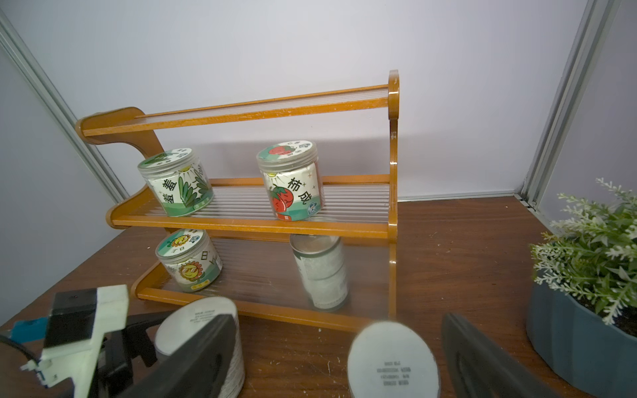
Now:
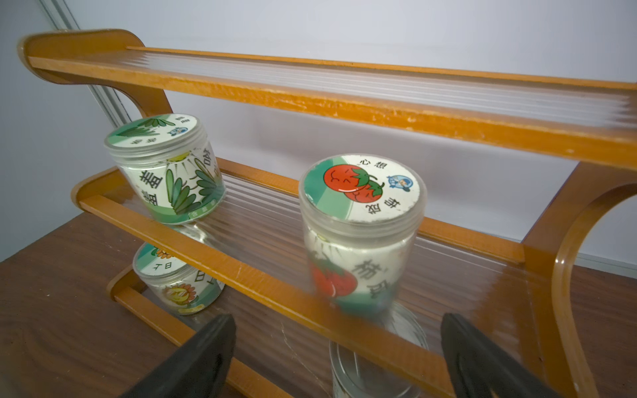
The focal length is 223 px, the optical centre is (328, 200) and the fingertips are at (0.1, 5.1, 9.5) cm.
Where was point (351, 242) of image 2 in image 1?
[282, 170]
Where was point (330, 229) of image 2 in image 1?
[272, 166]
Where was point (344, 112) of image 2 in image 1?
[266, 115]
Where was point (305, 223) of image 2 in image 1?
[262, 171]
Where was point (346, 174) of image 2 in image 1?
[279, 148]
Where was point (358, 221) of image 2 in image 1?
[282, 159]
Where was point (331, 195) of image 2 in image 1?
[272, 155]
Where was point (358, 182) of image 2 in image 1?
[284, 149]
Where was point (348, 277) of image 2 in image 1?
[288, 192]
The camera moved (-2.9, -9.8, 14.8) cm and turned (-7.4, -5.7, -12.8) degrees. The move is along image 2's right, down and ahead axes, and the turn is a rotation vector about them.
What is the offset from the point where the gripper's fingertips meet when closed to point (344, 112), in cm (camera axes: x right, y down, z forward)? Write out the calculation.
In image 1: (266, 115)
Lens distortion: small, but non-square pixels can throw off triangulation
Depth: about 9.8 cm
Right of the camera: about 0.7 cm
Down from the camera: about -3.6 cm
From the fingertips = (right, down, depth) - fingertips = (0.7, -3.6, 9.8) - (0.1, 5.1, 9.5) = (0.6, -8.7, 0.3) cm
Would closing now pinch that exact spot? no
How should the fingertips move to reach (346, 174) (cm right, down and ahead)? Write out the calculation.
In image 1: (279, 148)
Lens distortion: small, but non-square pixels can throw off triangulation
Depth: about 14.6 cm
Right of the camera = (x - centre x) * depth / focal length = (346 - 328) * 14.6 / 223 = 1.2 cm
Down from the camera = (y - centre y) * depth / focal length = (174 - 200) * 14.6 / 223 = -1.7 cm
From the fingertips = (right, down, depth) - fingertips = (1.2, -1.7, 14.6) - (0.1, 5.1, 9.5) = (1.1, -6.8, 5.1) cm
Would closing now pinch that exact spot? no
